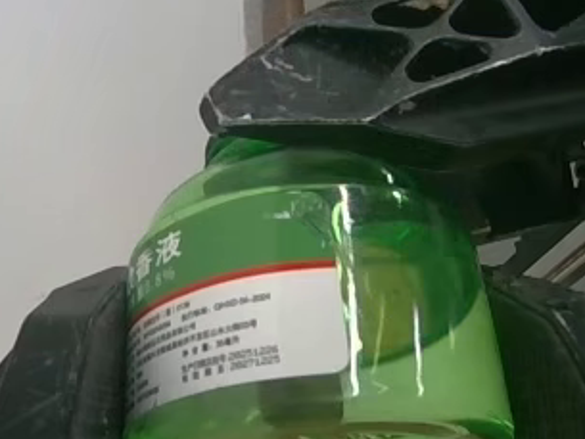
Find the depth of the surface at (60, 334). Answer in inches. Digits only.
2.9
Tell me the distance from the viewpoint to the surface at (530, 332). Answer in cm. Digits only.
8.0
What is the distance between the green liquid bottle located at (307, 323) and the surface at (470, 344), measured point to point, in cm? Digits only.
1.8
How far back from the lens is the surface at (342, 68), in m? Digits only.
0.087
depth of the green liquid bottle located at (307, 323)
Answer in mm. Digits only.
73
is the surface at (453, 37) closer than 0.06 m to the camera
No.
